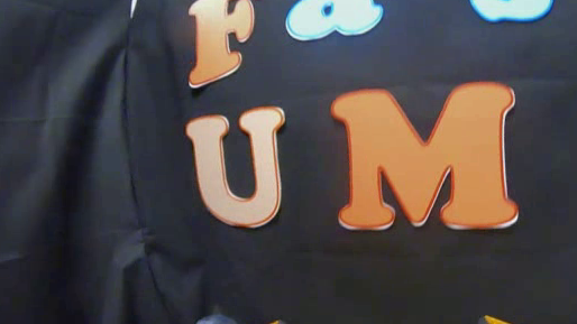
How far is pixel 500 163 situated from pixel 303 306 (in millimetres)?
601

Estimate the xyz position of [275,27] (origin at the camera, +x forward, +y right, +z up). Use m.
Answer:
(0.895, -0.049, 0.393)

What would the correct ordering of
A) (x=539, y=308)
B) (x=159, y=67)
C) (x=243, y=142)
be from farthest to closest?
(x=159, y=67)
(x=243, y=142)
(x=539, y=308)

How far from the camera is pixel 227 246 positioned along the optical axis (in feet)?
3.187

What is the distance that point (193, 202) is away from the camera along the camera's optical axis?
3.478ft

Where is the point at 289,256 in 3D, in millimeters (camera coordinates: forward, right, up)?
(865, -6, -258)

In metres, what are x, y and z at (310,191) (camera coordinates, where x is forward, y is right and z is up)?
(0.830, 0.048, -0.075)

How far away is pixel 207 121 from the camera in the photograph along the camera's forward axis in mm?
1005

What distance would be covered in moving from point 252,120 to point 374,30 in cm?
38.2

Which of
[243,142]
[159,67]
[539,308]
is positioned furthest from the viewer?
[159,67]

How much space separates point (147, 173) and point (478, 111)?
3.216 feet

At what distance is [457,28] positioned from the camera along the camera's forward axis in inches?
25.93

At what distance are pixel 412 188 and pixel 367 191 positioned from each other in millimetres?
97

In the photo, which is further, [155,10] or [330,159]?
[155,10]

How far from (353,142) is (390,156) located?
0.088m

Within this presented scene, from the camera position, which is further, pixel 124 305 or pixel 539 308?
pixel 124 305

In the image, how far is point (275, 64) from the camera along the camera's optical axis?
34.96 inches

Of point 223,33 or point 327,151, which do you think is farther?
point 223,33

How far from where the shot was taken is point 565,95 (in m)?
0.550

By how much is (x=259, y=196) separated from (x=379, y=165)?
1.054ft

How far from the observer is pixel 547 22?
1.840 ft

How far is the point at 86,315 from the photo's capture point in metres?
0.915

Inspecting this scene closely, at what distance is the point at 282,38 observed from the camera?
2.892 feet
